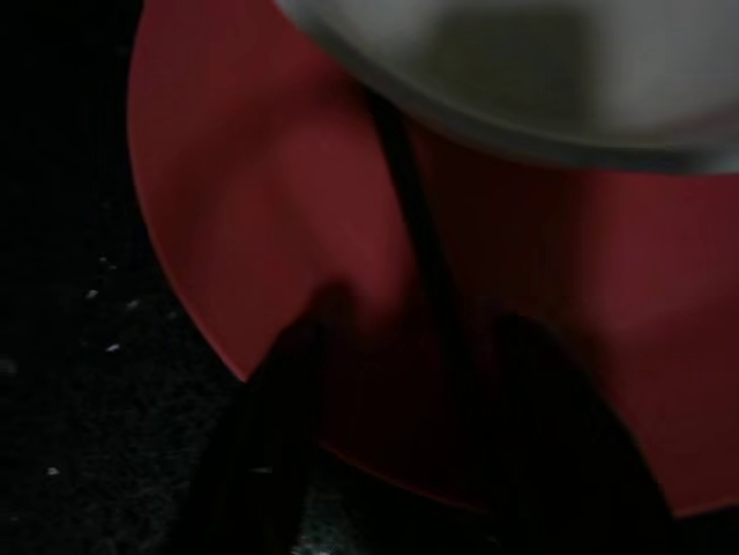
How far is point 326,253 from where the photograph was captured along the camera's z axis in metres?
0.118

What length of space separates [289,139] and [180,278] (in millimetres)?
48

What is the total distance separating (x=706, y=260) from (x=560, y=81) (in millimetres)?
57

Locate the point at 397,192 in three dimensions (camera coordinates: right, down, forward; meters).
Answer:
(0.006, -0.021, 0.120)

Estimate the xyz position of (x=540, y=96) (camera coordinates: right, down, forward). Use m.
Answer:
(0.041, -0.044, 0.115)

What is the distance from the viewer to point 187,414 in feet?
0.409

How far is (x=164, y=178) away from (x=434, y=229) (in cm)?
6.6

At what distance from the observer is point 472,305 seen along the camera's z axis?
0.373 ft

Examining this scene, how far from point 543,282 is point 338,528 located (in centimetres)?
7.8

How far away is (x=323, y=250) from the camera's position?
118mm

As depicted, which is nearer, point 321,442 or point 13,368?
point 321,442

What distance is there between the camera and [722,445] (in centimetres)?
9.1

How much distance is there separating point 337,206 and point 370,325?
0.032 metres

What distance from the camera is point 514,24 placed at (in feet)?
0.386

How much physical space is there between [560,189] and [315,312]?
70mm

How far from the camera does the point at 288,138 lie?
0.417 feet

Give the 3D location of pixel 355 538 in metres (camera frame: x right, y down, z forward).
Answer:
(-0.005, 0.064, 0.113)

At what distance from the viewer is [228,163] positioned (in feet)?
0.380

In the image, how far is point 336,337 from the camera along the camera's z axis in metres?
0.112
